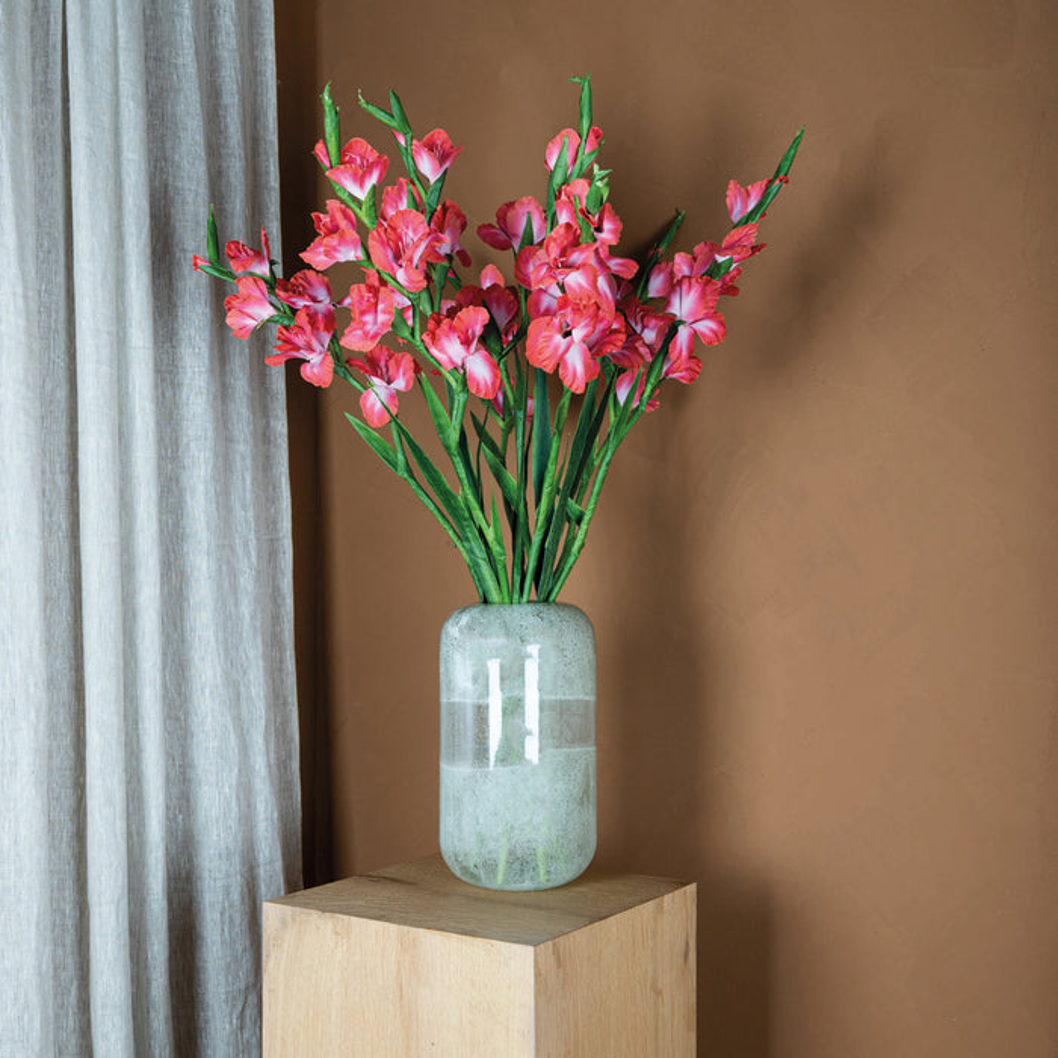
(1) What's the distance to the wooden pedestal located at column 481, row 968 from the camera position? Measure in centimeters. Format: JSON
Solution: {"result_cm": 191.7}
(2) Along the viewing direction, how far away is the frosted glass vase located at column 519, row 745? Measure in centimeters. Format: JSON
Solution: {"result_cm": 204.6}
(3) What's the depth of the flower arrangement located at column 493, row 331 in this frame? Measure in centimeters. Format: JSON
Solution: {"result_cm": 214.4}
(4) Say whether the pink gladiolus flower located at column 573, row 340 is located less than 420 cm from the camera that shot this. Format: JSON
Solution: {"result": true}
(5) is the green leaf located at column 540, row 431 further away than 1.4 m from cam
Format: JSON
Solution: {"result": true}
